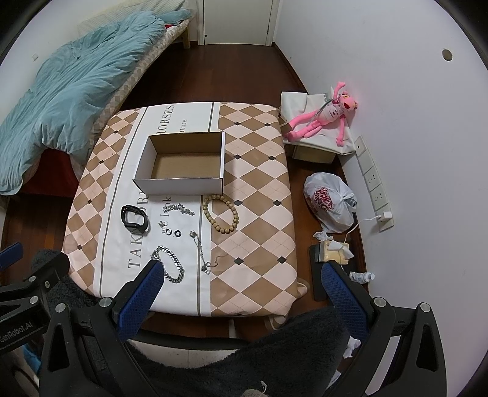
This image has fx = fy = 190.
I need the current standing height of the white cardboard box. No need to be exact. around 0.07 meters
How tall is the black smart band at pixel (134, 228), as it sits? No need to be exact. around 0.03 meters
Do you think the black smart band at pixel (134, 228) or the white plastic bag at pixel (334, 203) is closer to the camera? the black smart band
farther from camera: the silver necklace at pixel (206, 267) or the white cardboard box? the white cardboard box
